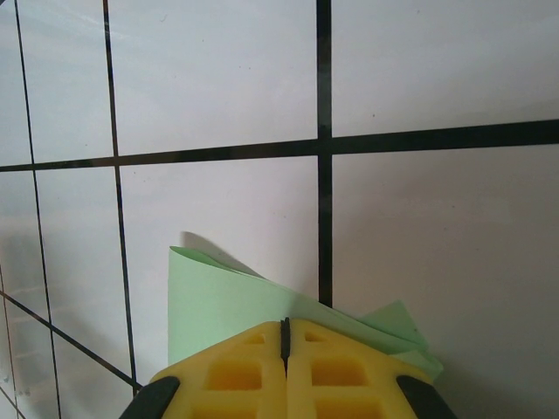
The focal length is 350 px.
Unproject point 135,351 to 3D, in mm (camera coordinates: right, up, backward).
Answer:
(-63, -61, -151)

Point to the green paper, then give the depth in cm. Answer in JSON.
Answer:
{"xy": [218, 301], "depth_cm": 11.1}

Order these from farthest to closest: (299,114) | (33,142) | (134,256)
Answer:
(33,142)
(134,256)
(299,114)

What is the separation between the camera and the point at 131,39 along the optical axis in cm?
12.7

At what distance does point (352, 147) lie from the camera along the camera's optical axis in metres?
0.08

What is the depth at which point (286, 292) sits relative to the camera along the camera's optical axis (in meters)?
0.09

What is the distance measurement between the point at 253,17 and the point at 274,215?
53 mm

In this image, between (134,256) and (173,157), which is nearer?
(173,157)

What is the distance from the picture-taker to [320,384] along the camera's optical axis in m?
0.07

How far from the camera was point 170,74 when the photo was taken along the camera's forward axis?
0.12m

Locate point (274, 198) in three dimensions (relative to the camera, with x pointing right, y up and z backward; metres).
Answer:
(-0.001, 0.004, -0.093)

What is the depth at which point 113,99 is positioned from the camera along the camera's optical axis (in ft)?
0.46

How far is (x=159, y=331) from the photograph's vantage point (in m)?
0.14

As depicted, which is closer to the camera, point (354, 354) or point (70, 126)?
point (354, 354)

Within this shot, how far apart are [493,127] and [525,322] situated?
0.04 m

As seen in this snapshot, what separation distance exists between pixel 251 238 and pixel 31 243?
196 millimetres

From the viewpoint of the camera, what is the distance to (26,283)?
9.33 inches

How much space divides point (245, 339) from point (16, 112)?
22.4cm
